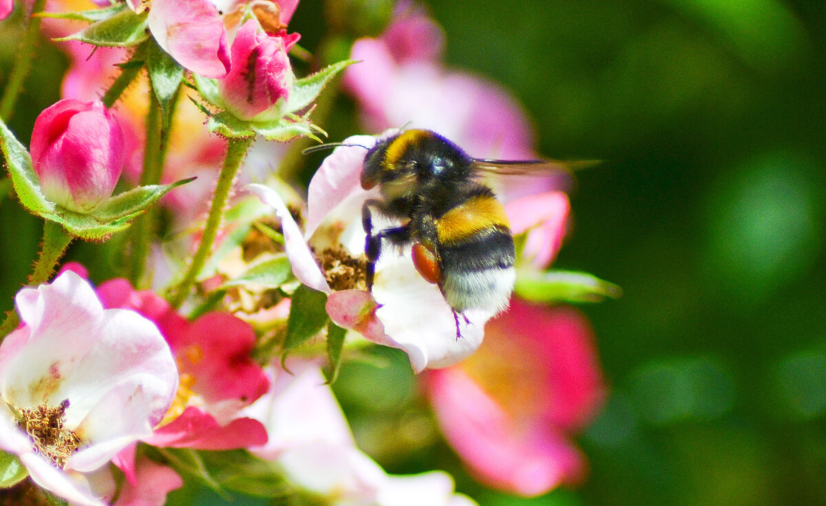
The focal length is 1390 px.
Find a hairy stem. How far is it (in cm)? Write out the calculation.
Position in the image: (213, 218)
Edges: (178, 306), (243, 139)
Apparent span = √((243 − 178)² + (306 − 139)²) = 179 px
Real span ≈ 1.5 cm
Distance = focal length × real span / apparent span = 1390 × 1.5 / 179 = 11.6 cm
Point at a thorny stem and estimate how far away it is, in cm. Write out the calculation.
Position in the image: (148, 178)
Edges: (136, 285), (156, 96)
Apparent span = √((156 − 136)² + (285 − 96)²) = 190 px
Real span ≈ 1.6 cm
Distance = focal length × real span / apparent span = 1390 × 1.6 / 190 = 11.7 cm
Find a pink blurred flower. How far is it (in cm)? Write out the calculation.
Position in the image: (199, 374)
Edges: (125, 280), (238, 447)
Apparent span = √((238 − 125)² + (447 − 280)²) = 202 px
Real span ≈ 1.7 cm
Distance = focal length × real span / apparent span = 1390 × 1.7 / 202 = 11.7 cm
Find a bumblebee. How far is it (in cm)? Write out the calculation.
Position in the image: (442, 218)
Edges: (387, 138), (503, 308)
Apparent span = √((503 − 387)² + (308 − 138)²) = 206 px
Real span ≈ 1.8 cm
Distance = focal length × real span / apparent span = 1390 × 1.8 / 206 = 12.1 cm
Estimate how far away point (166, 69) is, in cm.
10.8
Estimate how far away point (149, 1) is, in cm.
10.8
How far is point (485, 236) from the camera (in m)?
0.125
